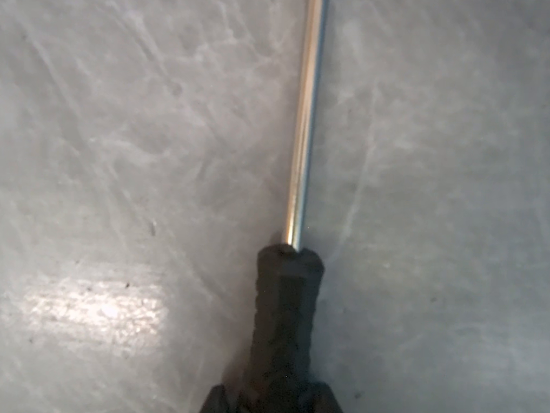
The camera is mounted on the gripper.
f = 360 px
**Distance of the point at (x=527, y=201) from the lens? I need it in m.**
It's about 0.090 m away.

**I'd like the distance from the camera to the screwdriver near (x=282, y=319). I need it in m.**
0.084 m.

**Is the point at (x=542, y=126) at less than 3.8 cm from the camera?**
No

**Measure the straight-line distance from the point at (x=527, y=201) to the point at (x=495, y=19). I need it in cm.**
Close to 4.1 cm.

